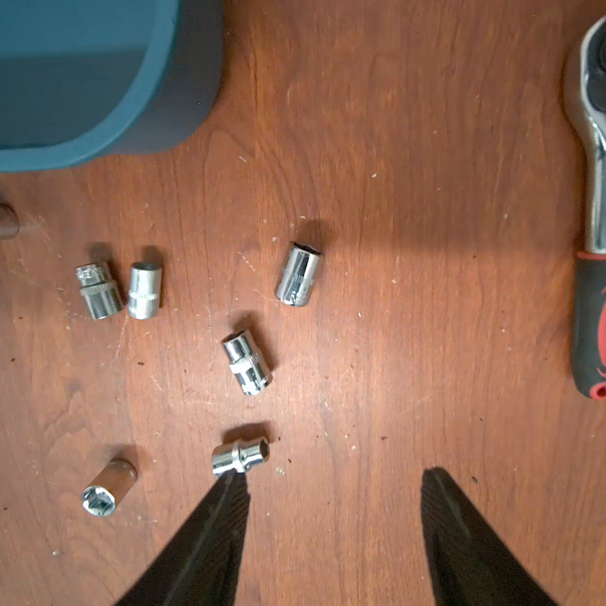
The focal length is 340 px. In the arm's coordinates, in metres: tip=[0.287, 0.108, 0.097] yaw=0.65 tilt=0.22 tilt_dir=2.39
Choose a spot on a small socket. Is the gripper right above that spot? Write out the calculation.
Small socket: pixel (242, 457)
Where the gripper would land: (348, 358)
Error right in the image ≈ -0.058 m
Error up in the image ≈ -0.051 m
Image right, in the arm's axes = (cos(yaw), sin(yaw)) = (cos(0.65), sin(0.65)) = (0.796, 0.605)
Image up, in the arm's axes = (-sin(yaw), cos(yaw)) = (-0.605, 0.796)
Move = error right · image right + error up · image up = -0.058 · (0.796, 0.605) + (-0.051) · (-0.605, 0.796) = (-0.015, -0.076) m
Goal = tip + move = (0.287, 0.108) + (-0.015, -0.076) = (0.272, 0.032) m
Distance to move = √((-0.015)² + (-0.076)²) = 0.077 m
Lined up (within 0.02 m)? 0.077 ≥ 0.02, so no
